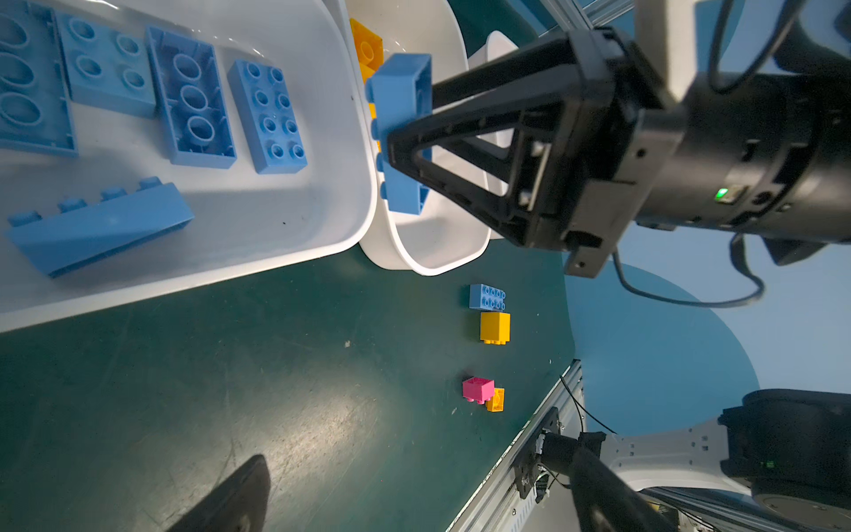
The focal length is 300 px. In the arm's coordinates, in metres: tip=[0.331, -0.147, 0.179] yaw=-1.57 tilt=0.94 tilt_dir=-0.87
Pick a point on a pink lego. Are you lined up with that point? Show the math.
Pink lego: pixel (477, 392)
Where the gripper would land if it went straight down: (242, 379)
Gap right in the image ≈ 0.269 m
Gap up in the image ≈ -0.053 m
Image right, in the arm's axes = (cos(yaw), sin(yaw)) = (cos(-1.57), sin(-1.57)) = (0.001, -1.000)
Image up, in the arm's axes = (-sin(yaw), cos(yaw)) = (1.000, 0.001)
Move = gap right × image right + gap up × image up = 0.269 × (0.001, -1.000) + (-0.053) × (1.000, 0.001) = (-0.053, -0.269) m
Target = tip + move = (0.331, -0.147) + (-0.053, -0.269) = (0.278, -0.416) m
Length of the move = √((-0.053)² + (-0.269)²) = 0.274 m
Lined up (within 0.02 m)? 0.274 ≥ 0.02, so no
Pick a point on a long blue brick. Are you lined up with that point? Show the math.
Long blue brick: pixel (116, 233)
Where the gripper would land if it went straight down: (242, 379)
Gap right in the image ≈ -0.068 m
Gap up in the image ≈ 0.080 m
Image right, in the arm's axes = (cos(yaw), sin(yaw)) = (cos(-1.57), sin(-1.57)) = (0.001, -1.000)
Image up, in the arm's axes = (-sin(yaw), cos(yaw)) = (1.000, 0.001)
Move = gap right × image right + gap up × image up = -0.068 × (0.001, -1.000) + 0.080 × (1.000, 0.001) = (0.080, 0.068) m
Target = tip + move = (0.331, -0.147) + (0.080, 0.068) = (0.411, -0.079) m
Length of the move = √(0.080² + 0.068²) = 0.105 m
Lined up (within 0.02 m)? 0.105 ≥ 0.02, so no
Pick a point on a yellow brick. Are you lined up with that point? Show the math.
Yellow brick: pixel (494, 320)
Where the gripper would land if it went straight down: (242, 379)
Gap right in the image ≈ 0.316 m
Gap up in the image ≈ 0.033 m
Image right, in the arm's axes = (cos(yaw), sin(yaw)) = (cos(-1.57), sin(-1.57)) = (0.001, -1.000)
Image up, in the arm's axes = (-sin(yaw), cos(yaw)) = (1.000, 0.001)
Move = gap right × image right + gap up × image up = 0.316 × (0.001, -1.000) + 0.033 × (1.000, 0.001) = (0.033, -0.316) m
Target = tip + move = (0.331, -0.147) + (0.033, -0.316) = (0.364, -0.463) m
Length of the move = √(0.033² + (-0.316)²) = 0.318 m
Lined up (within 0.02 m)? 0.318 ≥ 0.02, so no
